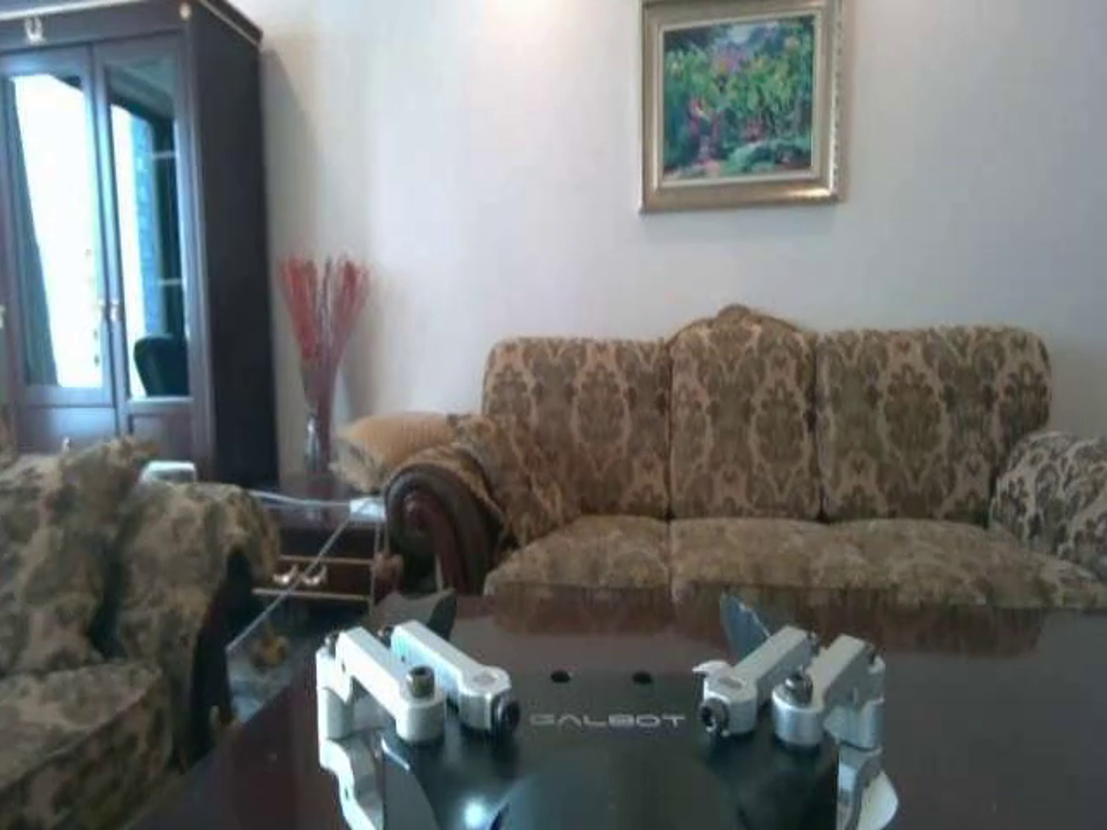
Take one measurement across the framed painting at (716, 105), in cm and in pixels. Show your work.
Physical size ≈ 79.7 cm
Endpoints: (644, 105), (841, 105)
Size in pixels = 841 - 644 = 197 px
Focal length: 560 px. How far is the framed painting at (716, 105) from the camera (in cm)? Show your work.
Depth = focal length · physical size / size in pixels = 560 · 79.7 / 197 = 226.6 cm
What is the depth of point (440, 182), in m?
2.605
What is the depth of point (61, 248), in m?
2.525
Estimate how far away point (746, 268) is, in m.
2.391
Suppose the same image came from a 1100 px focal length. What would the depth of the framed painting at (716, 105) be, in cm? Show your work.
Depth = focal length · physical size / size in pixels = 1100 · 79.7 / 197 = 445.0 cm
